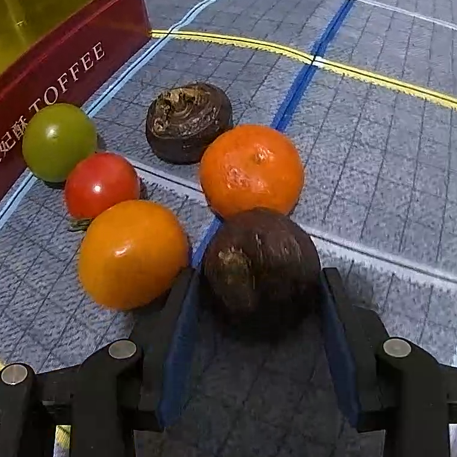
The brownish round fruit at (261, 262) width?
I'd say 1.4 in.
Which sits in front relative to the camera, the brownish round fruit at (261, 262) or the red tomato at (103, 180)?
It looks like the brownish round fruit is nearer.
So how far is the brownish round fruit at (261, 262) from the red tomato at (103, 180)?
I'd say 2.6 in.
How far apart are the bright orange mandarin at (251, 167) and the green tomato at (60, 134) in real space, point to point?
It's about 3.3 in.
